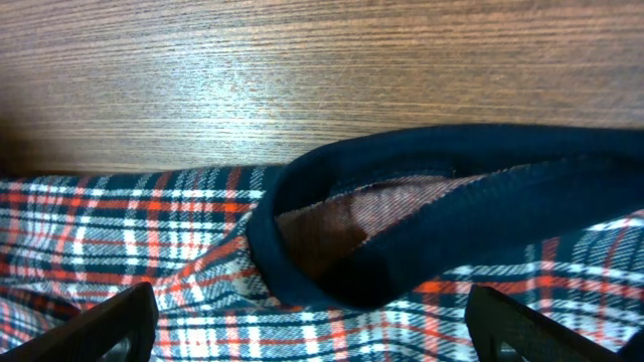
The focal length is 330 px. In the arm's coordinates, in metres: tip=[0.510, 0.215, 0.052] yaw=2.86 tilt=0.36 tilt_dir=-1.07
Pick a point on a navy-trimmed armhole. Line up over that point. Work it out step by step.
Navy-trimmed armhole: pixel (528, 204)
Where the gripper would land: (345, 246)
Offset right in the picture ≈ 0.063 m
Offset up in the picture ≈ 0.023 m
Picture right, in the arm's axes = (cos(yaw), sin(yaw)) = (cos(2.86), sin(2.86)) = (-0.961, 0.278)
Picture up, in the arm's axes = (-sin(yaw), cos(yaw)) = (-0.278, -0.961)
Move = offset right × picture right + offset up × picture up = 0.063 × (-0.961, 0.278) + 0.023 × (-0.278, -0.961) = (-0.067, -0.005) m
Target = tip + move = (0.510, 0.215) + (-0.067, -0.005) = (0.443, 0.210) m
Length of the move = √((-0.067)² + (-0.005)²) = 0.067 m
Already lined up (within 0.02 m)? 0.067 ≥ 0.02, so no
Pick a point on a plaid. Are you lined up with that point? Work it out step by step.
Plaid: pixel (106, 232)
Where the gripper would land: (345, 246)
Offset right in the picture ≈ -0.139 m
Offset up in the picture ≈ -0.011 m (as if seen from straight overhead; perspective puts the point's pixel above the landing spot)
Picture right, in the arm's axes = (cos(yaw), sin(yaw)) = (cos(2.86), sin(2.86)) = (-0.961, 0.278)
Picture up, in the arm's axes = (-sin(yaw), cos(yaw)) = (-0.278, -0.961)
Move = offset right × picture right + offset up × picture up = -0.139 × (-0.961, 0.278) + (-0.011) × (-0.278, -0.961) = (0.137, -0.028) m
Target = tip + move = (0.510, 0.215) + (0.137, -0.028) = (0.647, 0.187) m
Length of the move = √(0.137² + (-0.028)²) = 0.140 m
Lined up (within 0.02 m)? 0.140 ≥ 0.02, so no
